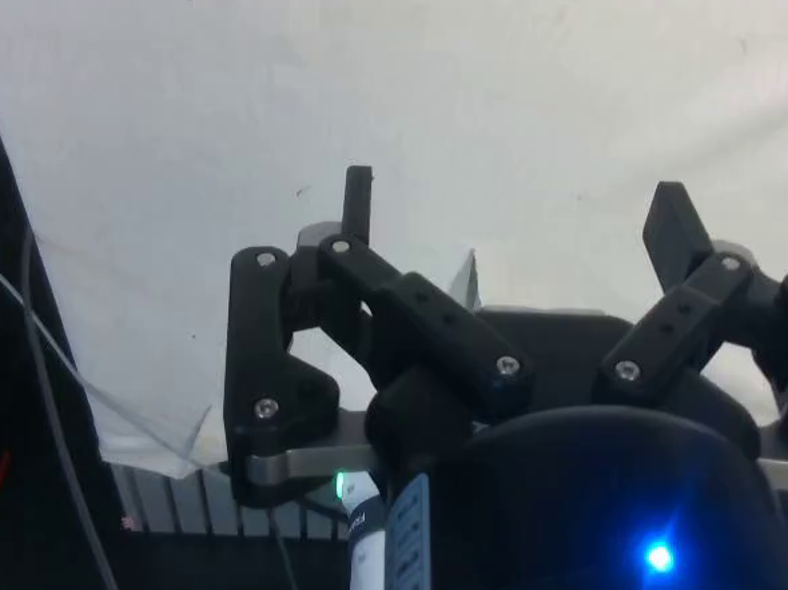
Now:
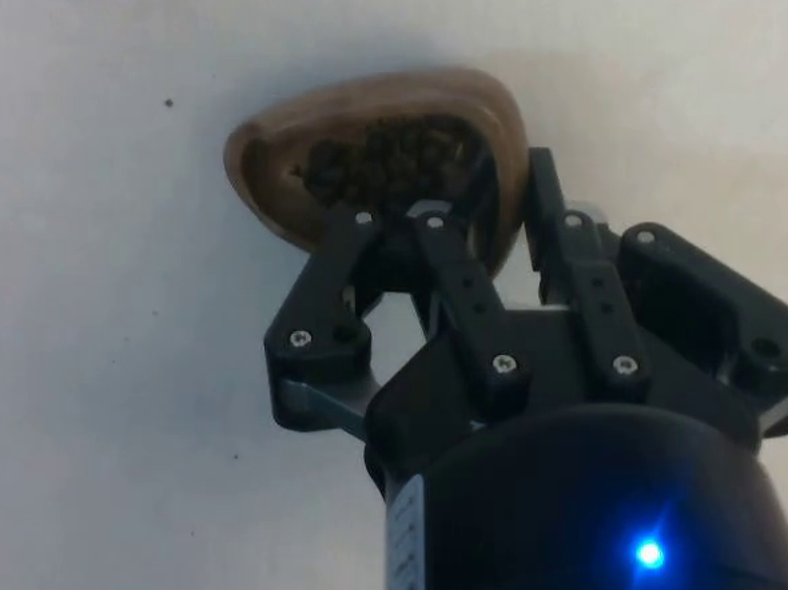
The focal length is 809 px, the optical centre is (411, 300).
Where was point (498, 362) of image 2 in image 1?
moved
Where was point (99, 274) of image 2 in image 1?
out of view
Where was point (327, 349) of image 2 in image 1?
moved
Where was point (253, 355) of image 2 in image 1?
out of view
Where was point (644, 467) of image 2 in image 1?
on the gripper
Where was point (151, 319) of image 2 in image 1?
out of view
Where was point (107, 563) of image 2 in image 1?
[123, 41]
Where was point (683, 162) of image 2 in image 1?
out of view
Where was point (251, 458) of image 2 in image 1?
out of view
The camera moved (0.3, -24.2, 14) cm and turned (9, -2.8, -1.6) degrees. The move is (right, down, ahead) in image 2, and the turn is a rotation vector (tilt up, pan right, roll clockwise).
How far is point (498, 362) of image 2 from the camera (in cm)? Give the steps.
In image 1: it moved, so can't triangulate
Depth by eye ≈ 13.6 cm
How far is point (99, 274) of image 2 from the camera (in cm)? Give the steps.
In image 1: out of view, so can't triangulate
Depth by eye ≈ 33.7 cm
